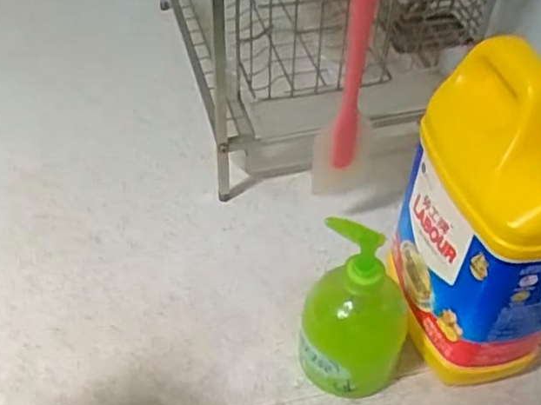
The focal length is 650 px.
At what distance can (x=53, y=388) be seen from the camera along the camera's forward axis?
0.536 metres

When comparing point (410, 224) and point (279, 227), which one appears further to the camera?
point (279, 227)

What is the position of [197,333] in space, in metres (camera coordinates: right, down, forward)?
(-0.066, 0.118, 0.578)

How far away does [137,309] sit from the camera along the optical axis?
599mm

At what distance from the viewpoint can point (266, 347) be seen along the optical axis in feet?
1.871

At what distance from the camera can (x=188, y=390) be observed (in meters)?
0.539

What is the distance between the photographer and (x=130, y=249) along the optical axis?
2.147 ft

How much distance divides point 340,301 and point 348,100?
0.169 m

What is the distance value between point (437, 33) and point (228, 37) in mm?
183

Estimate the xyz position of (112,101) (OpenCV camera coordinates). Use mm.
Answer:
(-217, -138, 907)

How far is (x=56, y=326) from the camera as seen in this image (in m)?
0.584

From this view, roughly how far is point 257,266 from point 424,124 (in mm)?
230

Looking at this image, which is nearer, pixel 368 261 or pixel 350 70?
pixel 368 261

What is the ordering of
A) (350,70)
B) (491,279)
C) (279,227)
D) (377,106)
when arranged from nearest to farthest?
(491,279)
(350,70)
(377,106)
(279,227)

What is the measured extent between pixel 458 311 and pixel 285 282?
18.4 cm

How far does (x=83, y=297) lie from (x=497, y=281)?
1.220ft

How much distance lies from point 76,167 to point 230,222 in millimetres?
210

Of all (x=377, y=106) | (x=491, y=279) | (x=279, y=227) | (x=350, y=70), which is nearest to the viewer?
(x=491, y=279)

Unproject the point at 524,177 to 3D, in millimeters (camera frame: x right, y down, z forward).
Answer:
(158, -15, 413)

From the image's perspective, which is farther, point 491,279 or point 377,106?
point 377,106

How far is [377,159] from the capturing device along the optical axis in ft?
2.457

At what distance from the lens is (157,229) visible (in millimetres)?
671

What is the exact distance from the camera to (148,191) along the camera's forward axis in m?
0.711
